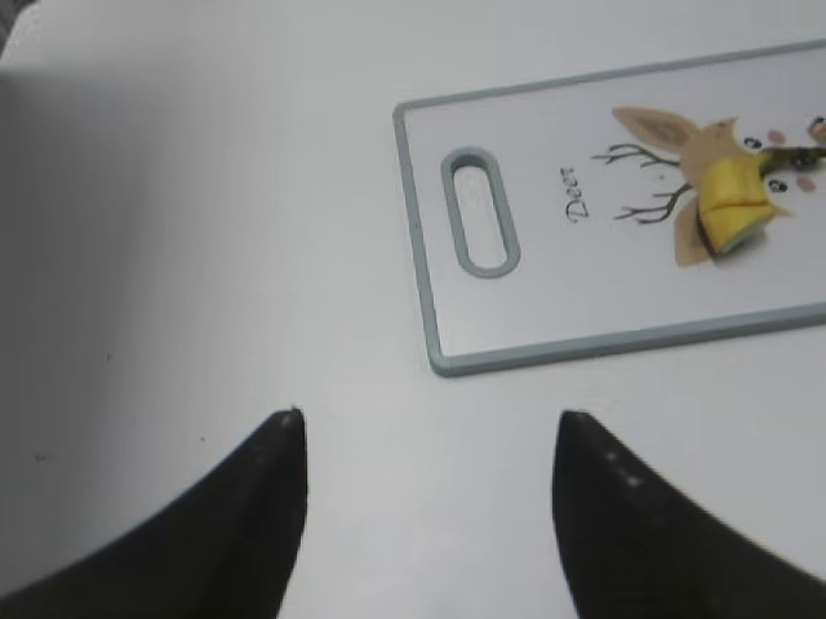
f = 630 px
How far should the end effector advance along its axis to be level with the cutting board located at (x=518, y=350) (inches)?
approx. 8.8 in
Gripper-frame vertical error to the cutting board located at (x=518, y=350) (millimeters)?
86 mm down
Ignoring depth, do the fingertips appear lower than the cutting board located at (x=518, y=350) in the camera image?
yes
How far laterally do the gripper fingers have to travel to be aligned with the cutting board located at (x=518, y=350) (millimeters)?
54 mm right
